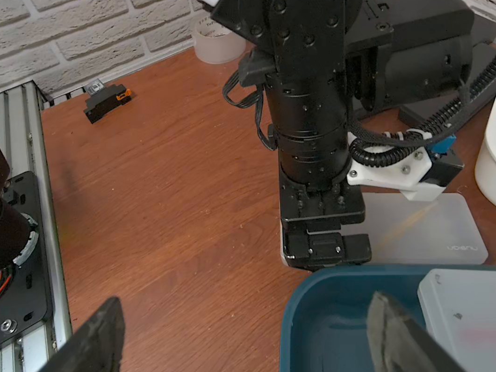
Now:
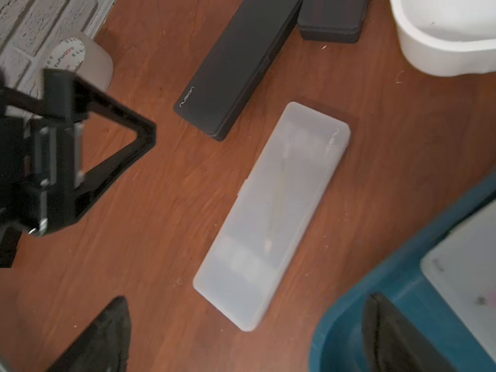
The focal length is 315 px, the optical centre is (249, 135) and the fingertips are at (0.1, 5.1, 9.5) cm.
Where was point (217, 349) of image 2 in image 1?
[207, 274]
